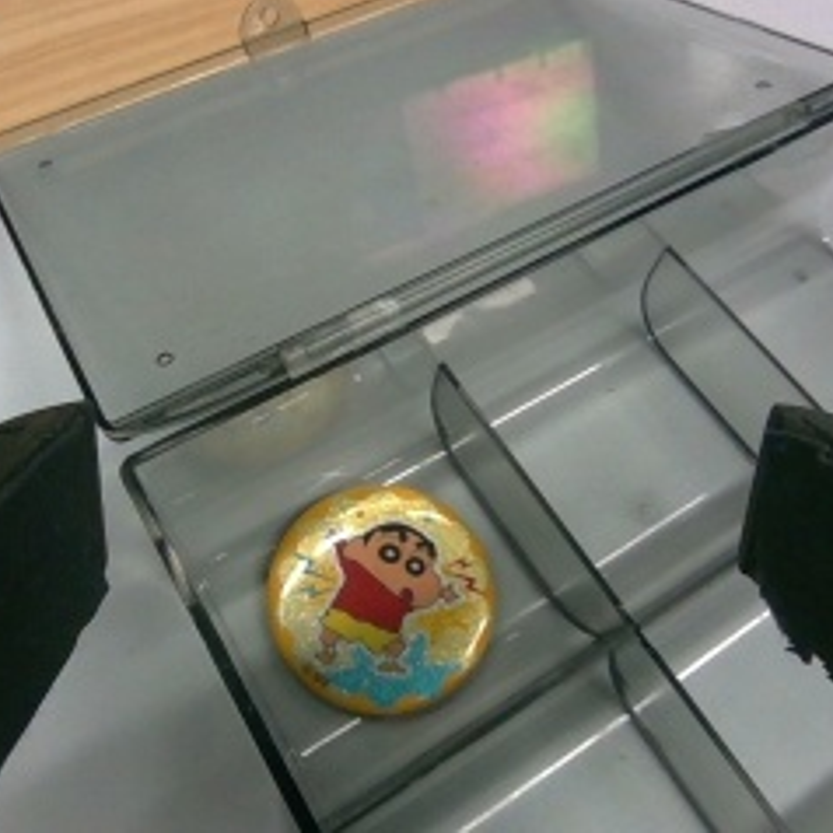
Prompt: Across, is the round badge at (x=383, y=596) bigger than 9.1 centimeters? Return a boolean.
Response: False

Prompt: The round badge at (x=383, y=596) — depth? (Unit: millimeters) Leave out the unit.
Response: 147

